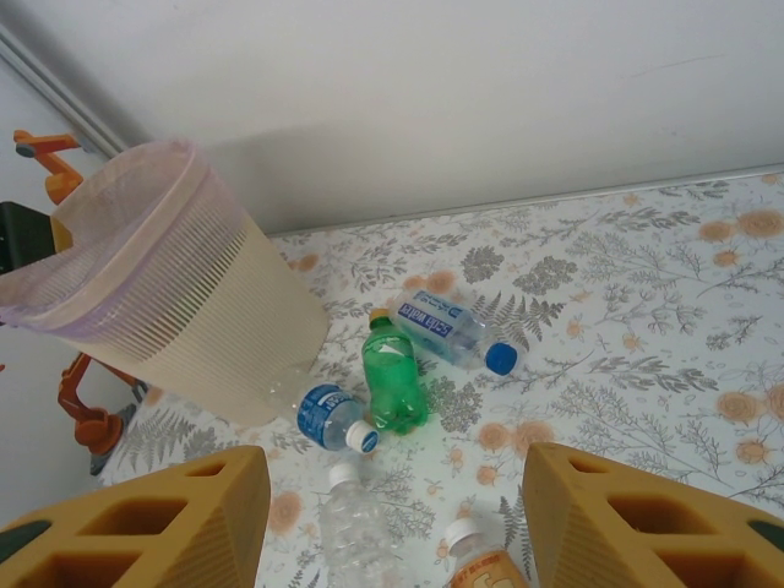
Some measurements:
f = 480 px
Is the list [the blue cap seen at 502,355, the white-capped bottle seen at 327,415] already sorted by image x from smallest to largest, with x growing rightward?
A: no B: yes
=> A
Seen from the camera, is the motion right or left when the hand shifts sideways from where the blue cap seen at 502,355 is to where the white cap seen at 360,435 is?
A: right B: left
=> B
